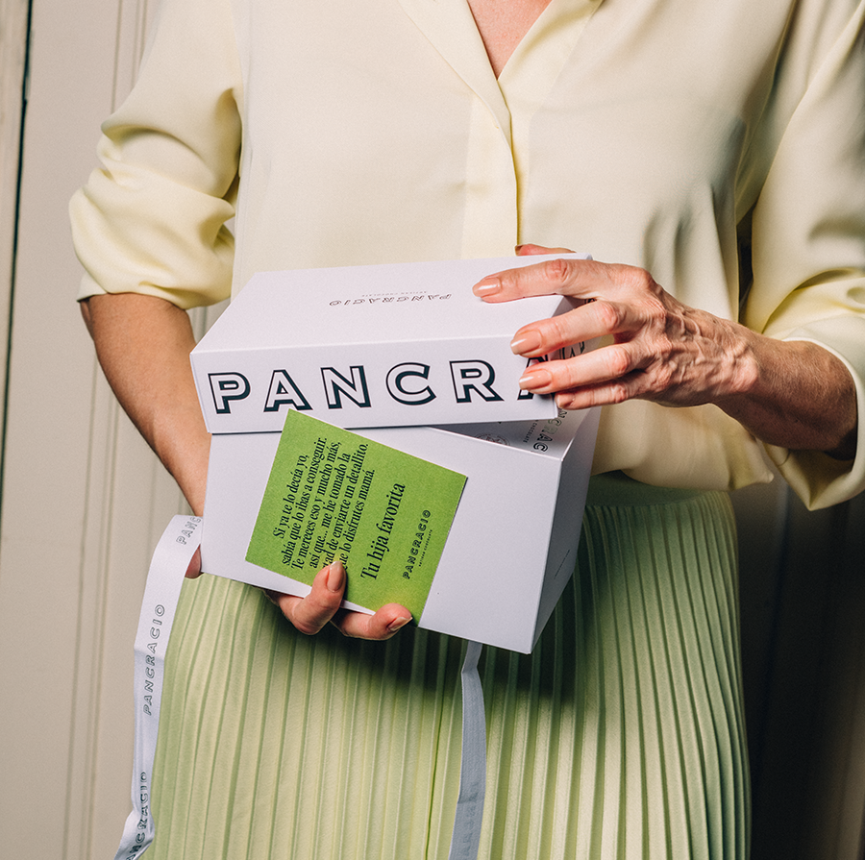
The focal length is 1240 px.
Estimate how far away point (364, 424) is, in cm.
69.9
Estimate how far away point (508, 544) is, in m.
0.72
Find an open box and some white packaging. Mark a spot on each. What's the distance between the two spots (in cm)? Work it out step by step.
Open box: at (394, 402), depth ~ 68.7 cm
White packaging: at (370, 347), depth ~ 67.0 cm
Gap in the image plane ~ 3.2 cm
Depth gap = 68.7 - 67.0 = 1.7 cm
Distance = sqrt(gap in the image plane**2 + depth gap**2) = sqrt(3.2**2 + 1.7**2) = 3.6 cm
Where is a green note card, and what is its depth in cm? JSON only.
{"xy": [354, 513], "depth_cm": 72.5}
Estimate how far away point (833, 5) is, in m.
0.88
